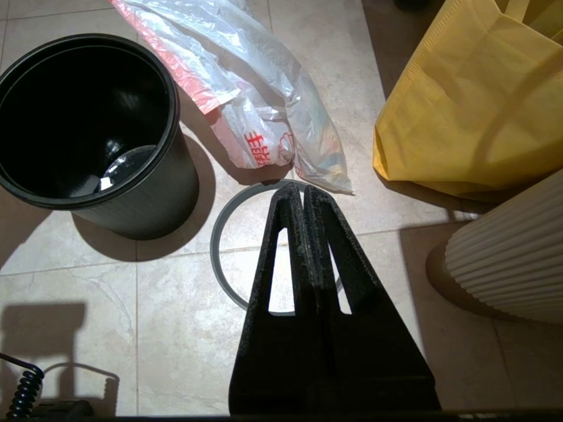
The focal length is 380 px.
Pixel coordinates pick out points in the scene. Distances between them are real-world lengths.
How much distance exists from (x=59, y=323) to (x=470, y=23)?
76.2 cm

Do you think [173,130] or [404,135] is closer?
[173,130]

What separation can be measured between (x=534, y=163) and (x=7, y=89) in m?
0.717

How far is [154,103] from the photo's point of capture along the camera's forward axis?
1.974 ft

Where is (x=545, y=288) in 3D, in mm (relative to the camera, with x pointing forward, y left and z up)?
(406, -286, -84)

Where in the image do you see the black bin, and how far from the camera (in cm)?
[151,193], 50.6 cm

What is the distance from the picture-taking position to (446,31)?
1.511ft

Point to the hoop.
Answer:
(221, 234)

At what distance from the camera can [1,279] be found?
0.666m

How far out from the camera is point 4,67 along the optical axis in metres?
0.808

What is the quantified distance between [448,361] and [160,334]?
1.612 ft

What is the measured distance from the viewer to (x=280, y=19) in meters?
0.830

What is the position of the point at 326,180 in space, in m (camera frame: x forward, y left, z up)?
(0.681, -0.081, 0.055)

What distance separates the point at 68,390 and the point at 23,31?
795 mm

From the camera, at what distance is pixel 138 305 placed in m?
0.652

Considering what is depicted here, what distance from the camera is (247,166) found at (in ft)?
2.067

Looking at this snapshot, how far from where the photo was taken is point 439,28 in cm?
47.1
